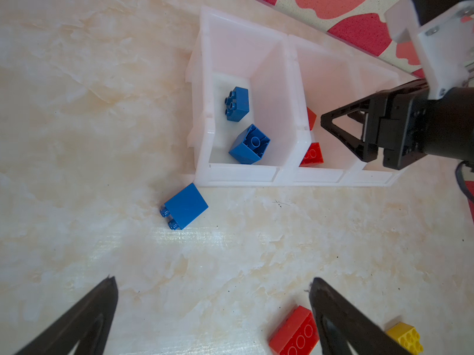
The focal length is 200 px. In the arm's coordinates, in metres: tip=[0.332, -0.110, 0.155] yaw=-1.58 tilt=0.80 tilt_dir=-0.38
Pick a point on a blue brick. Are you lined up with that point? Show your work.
Blue brick: at (185, 206)
Going straight down, the gripper lands at: (166, 255)
Gap right in the image ≈ 0.013 m
Gap up in the image ≈ 0.048 m
Image right, in the arm's axes = (cos(yaw), sin(yaw)) = (cos(-1.58), sin(-1.58)) = (-0.009, -1.000)
Image up, in the arm's axes = (-sin(yaw), cos(yaw)) = (1.000, -0.009)
Move = gap right × image right + gap up × image up = 0.013 × (-0.009, -1.000) + 0.048 × (1.000, -0.009) = (0.048, -0.013) m
New position = tip + move = (0.332, -0.110) + (0.048, -0.013) = (0.380, -0.123) m
Length of the move = √(0.048² + (-0.013)²) = 0.050 m
Lined up (within 0.02 m)? 0.050 ≥ 0.02, so no
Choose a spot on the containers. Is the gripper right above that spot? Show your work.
Containers: at (240, 172)
Going straight down, the gripper lands at: (166, 255)
Gap right in the image ≈ 0.074 m
Gap up in the image ≈ 0.087 m
Image right, in the arm's axes = (cos(yaw), sin(yaw)) = (cos(-1.58), sin(-1.58)) = (-0.009, -1.000)
Image up, in the arm's axes = (-sin(yaw), cos(yaw)) = (1.000, -0.009)
Move = gap right × image right + gap up × image up = 0.074 × (-0.009, -1.000) + 0.087 × (1.000, -0.009) = (0.086, -0.075) m
New position = tip + move = (0.332, -0.110) + (0.086, -0.075) = (0.418, -0.185) m
Length of the move = √(0.086² + (-0.075)²) = 0.114 m
Lined up (within 0.02 m)? 0.114 ≥ 0.02, so no
